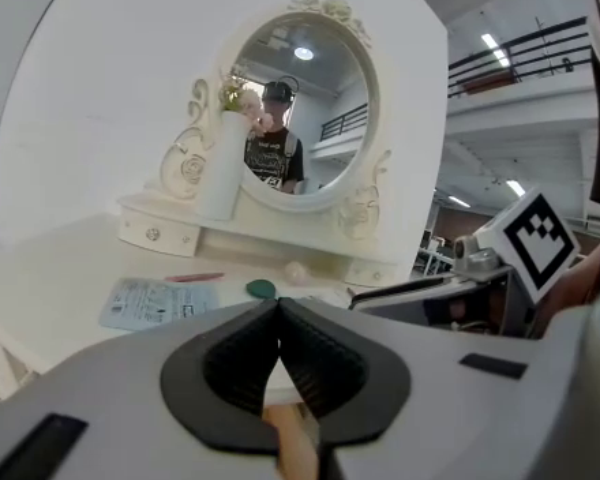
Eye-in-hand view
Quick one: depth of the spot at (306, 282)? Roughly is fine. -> 47 cm.
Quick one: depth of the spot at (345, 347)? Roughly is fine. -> 7 cm.
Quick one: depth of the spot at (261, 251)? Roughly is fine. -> 56 cm.
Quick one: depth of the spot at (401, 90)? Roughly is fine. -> 58 cm.
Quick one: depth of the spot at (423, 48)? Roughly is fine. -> 58 cm.
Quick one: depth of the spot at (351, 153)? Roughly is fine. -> 61 cm.
